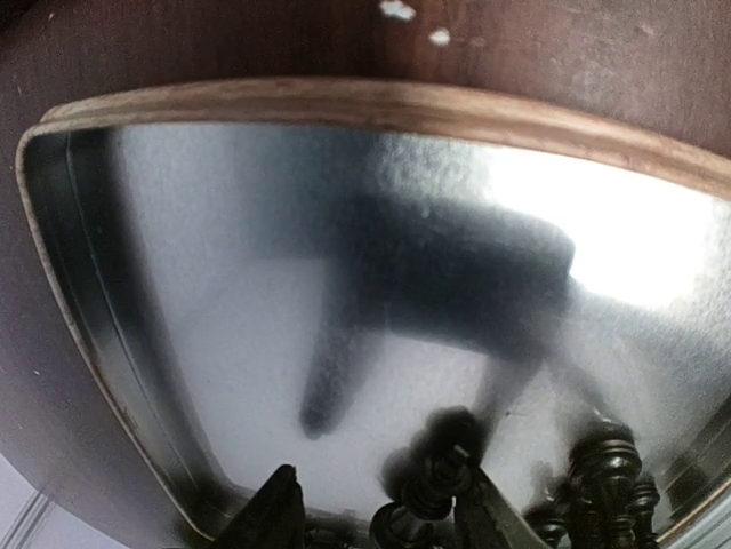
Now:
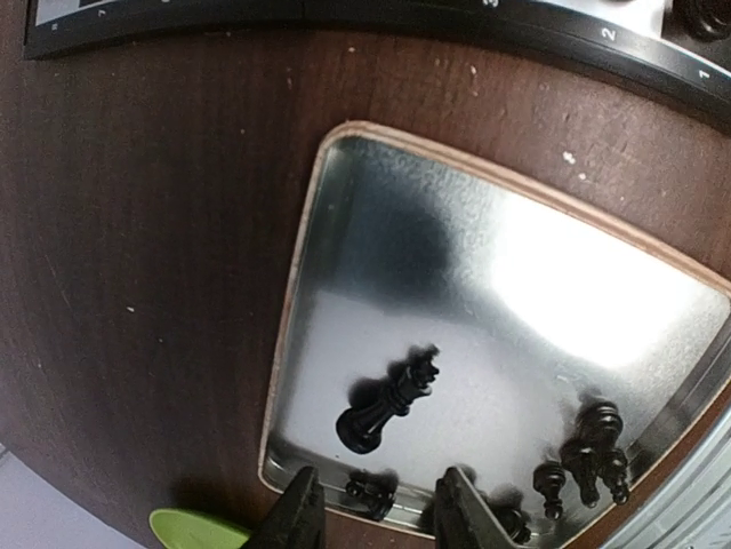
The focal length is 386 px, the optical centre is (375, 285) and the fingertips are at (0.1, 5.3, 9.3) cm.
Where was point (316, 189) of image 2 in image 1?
[41, 223]
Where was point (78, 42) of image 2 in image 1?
out of view
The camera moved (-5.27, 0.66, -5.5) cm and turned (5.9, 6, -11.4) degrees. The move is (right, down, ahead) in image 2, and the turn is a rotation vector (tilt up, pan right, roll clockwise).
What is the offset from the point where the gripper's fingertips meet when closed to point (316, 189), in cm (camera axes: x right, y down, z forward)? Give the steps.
Same point in image 1: (41, 223)
Lens distortion: too large to triangulate
Depth by eye ≈ 11.0 cm
Right of the camera = (x − centre x) × depth ÷ focal length = (316 − 375) × 11.0 ÷ 386 = -1.7 cm
Down from the camera = (y − centre y) × depth ÷ focal length = (189 − 285) × 11.0 ÷ 386 = -2.7 cm
Offset = (right, down, depth) − fingertips = (-1.7, -2.7, 11.0) − (0.1, 5.3, 9.3) = (-1.8, -8.0, 1.7) cm
Between the fingers? no
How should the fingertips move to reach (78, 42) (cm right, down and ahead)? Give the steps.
Same point in image 1: out of view, so can't triangulate
Depth by eye ≈ 9.6 cm
Right of the camera ≈ -11.3 cm
Down from the camera ≈ -9.2 cm
Offset = (right, down, depth) − fingertips = (-11.3, -9.2, 9.6) − (0.1, 5.3, 9.3) = (-11.4, -14.5, 0.3) cm
Between the fingers? no
